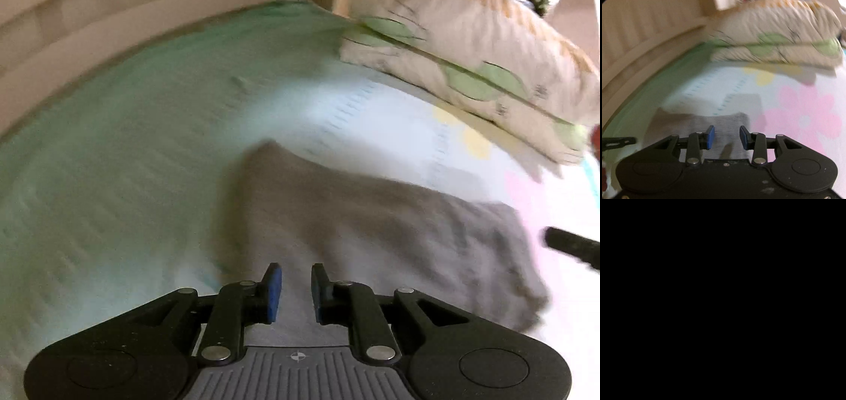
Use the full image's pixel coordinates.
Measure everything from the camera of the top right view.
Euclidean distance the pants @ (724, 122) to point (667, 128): 20 cm
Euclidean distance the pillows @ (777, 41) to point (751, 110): 28 cm
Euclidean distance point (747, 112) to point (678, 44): 71 cm
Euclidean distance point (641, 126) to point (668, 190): 49 cm
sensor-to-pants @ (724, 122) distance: 32 cm
